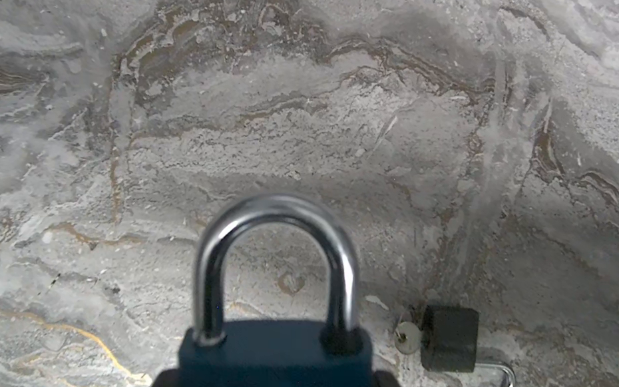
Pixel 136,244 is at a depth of 223 millimetres.
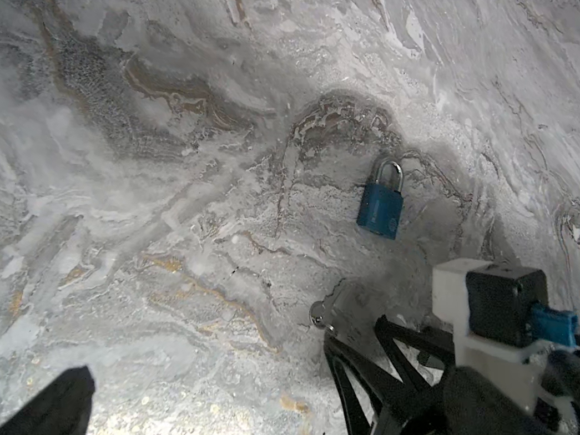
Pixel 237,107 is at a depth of 249 millimetres.
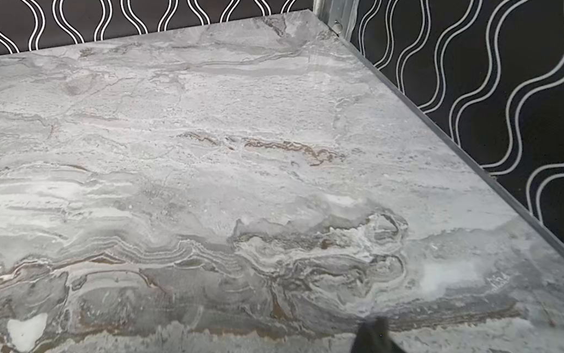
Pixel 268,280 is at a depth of 217 millimetres.
